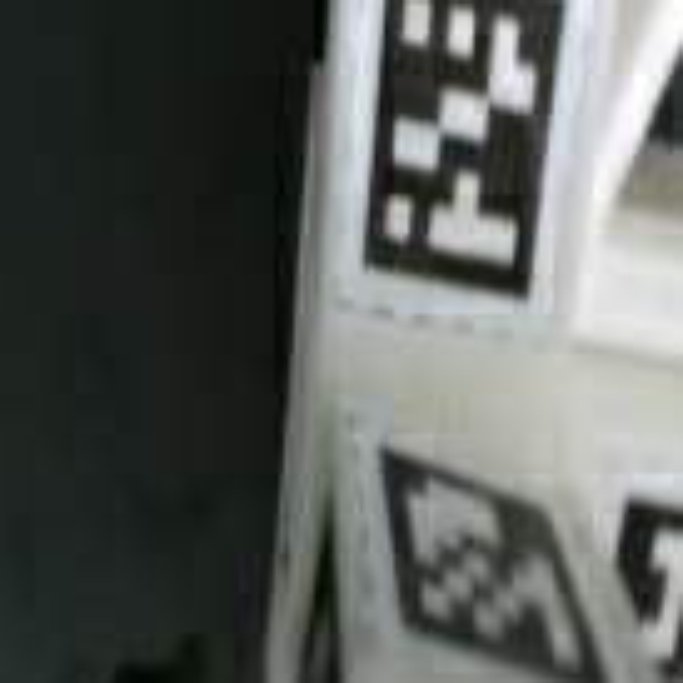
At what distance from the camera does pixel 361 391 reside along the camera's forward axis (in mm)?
98

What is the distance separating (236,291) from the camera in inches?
7.66

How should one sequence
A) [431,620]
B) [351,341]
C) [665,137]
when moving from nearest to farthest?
[431,620] → [351,341] → [665,137]

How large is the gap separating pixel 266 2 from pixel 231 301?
0.138 feet

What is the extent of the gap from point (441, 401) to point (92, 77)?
115mm

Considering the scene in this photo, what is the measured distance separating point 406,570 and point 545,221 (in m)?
0.031

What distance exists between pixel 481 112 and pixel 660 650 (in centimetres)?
5.1

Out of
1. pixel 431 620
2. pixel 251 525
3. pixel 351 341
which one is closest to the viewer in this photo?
pixel 431 620

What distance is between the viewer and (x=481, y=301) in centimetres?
9.6

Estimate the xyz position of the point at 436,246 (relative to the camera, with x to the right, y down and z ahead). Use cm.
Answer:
(1.1, -0.6, 9.4)

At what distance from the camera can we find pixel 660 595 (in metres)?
0.105

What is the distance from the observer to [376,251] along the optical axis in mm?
94

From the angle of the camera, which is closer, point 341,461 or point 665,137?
point 341,461

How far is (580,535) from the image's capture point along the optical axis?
93 millimetres

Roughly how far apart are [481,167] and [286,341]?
0.111 meters

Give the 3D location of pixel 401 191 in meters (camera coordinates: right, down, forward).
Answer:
(0.007, -0.010, 0.093)

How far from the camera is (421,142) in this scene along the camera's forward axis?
0.091m

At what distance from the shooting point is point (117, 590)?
211mm

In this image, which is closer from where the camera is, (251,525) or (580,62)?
(580,62)

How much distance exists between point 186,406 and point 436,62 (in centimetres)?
12.5

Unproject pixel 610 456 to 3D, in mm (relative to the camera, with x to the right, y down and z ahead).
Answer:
(35, 8, 101)

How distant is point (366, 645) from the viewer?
0.072m

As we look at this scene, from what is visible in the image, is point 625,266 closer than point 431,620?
No
